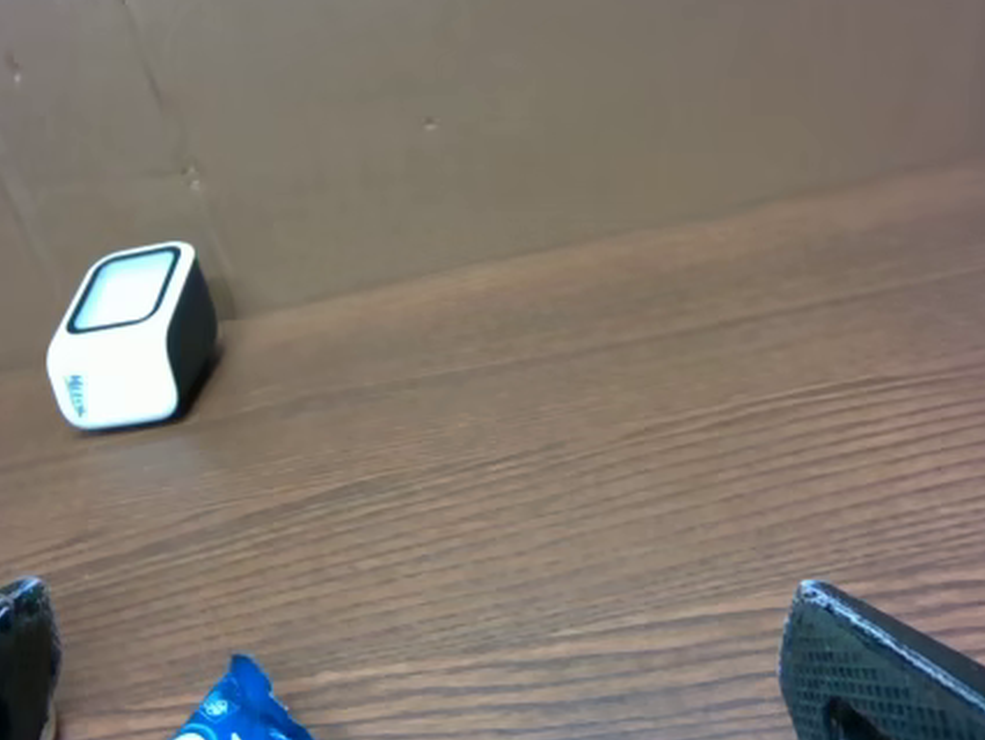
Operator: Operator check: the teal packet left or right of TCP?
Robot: left
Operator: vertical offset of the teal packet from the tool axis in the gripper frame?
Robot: down: 15 centimetres
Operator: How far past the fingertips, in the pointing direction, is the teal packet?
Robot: 10 centimetres
